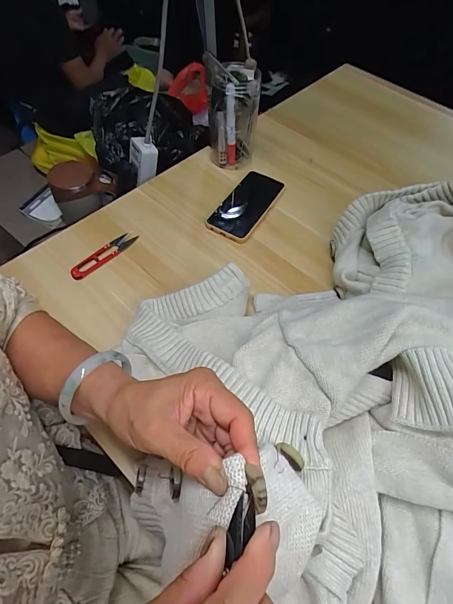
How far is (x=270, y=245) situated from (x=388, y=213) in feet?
0.634

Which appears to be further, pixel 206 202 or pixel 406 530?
pixel 206 202

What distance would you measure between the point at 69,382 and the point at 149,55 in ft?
9.062

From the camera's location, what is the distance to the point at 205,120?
810 millimetres

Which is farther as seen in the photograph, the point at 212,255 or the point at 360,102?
the point at 360,102

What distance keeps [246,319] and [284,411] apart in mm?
131

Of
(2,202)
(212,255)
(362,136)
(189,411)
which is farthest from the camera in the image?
(2,202)

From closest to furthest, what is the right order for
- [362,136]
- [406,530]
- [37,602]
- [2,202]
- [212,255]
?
[37,602], [406,530], [212,255], [362,136], [2,202]

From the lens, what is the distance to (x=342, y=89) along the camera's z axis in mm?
820

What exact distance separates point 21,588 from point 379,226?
0.520m

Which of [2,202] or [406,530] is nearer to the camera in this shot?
[406,530]

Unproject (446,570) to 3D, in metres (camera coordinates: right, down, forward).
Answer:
(0.194, 0.237, 0.309)

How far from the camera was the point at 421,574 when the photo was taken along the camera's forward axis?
31.8cm

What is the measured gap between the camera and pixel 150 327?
419 mm

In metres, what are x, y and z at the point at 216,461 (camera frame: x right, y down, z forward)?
(-0.006, 0.100, 0.219)

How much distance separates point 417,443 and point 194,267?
36.8 centimetres

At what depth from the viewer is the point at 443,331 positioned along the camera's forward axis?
0.345 meters

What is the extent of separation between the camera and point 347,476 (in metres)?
0.308

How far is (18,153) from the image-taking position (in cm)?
94.5

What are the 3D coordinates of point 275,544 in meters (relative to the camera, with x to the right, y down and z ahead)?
(0.026, 0.131, 0.189)

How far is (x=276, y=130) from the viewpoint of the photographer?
74.1 centimetres

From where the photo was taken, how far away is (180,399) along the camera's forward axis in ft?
0.811

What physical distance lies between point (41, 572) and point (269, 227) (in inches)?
20.78
